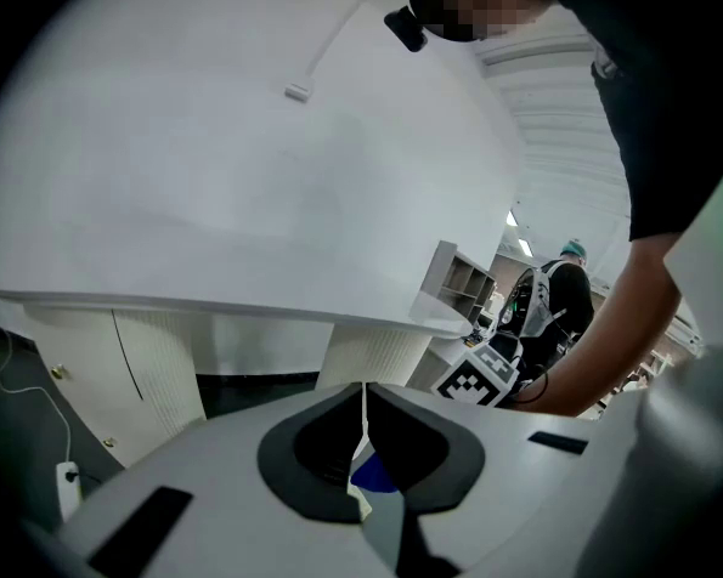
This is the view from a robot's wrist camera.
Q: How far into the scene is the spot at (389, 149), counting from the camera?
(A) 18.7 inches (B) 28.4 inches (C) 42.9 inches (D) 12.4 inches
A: (B) 28.4 inches
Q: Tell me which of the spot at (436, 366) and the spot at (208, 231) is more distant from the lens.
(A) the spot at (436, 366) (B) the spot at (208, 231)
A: (A) the spot at (436, 366)
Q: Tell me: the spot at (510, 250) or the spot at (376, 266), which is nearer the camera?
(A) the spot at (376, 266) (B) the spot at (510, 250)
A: (A) the spot at (376, 266)
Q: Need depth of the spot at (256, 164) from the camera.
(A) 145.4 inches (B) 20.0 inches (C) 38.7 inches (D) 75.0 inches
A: (B) 20.0 inches
